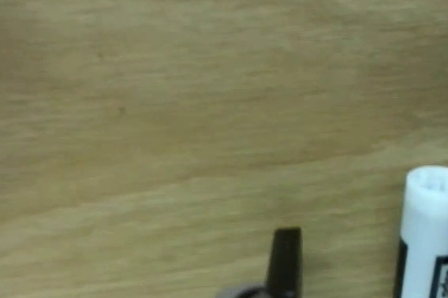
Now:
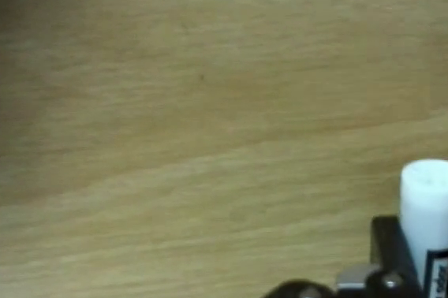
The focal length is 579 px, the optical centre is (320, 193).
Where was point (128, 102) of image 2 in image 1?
[40, 137]
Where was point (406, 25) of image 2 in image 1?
[343, 56]
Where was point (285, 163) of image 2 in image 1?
[218, 200]
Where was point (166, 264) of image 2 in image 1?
out of view
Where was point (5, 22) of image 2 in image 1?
out of view
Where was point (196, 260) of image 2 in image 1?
out of view
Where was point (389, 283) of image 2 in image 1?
on the gripper
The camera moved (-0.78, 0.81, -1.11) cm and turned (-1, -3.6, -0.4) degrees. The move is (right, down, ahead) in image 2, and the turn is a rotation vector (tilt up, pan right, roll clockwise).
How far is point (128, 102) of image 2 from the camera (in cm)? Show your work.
Match in image 1: (40, 137)
Lens distortion: small
With the camera's turn undone = (40, 137) rotated by (1, 3.6, 0.4) degrees = (84, 127)
Shift in x = 84 - 128 = -44 px
Pixels from centre = 84 - 320 = -236 px
Depth = (focal length × move right - pixels from centre × move ahead) / shift = (579 × (-0.78) - (-236) × (-1.11)) / (-44) = (-451.62 - 261.96) / (-44) = -713.58 / (-44) = 16.2 cm
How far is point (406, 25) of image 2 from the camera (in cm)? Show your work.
Match in image 1: (343, 56)
Lens distortion: small
With the camera's turn undone = (343, 56) rotated by (1, 3.6, 0.4) degrees = (381, 45)
Shift in x = 381 - 406 = -25 px
Pixels from centre = 381 - 320 = 61 px
Depth = (focal length × move right - pixels from centre × move ahead) / shift = (579 × (-0.78) - 61 × (-1.11)) / (-25) = (-451.62 - (-67.71)) / (-25) = -383.91 / (-25) = 15.4 cm
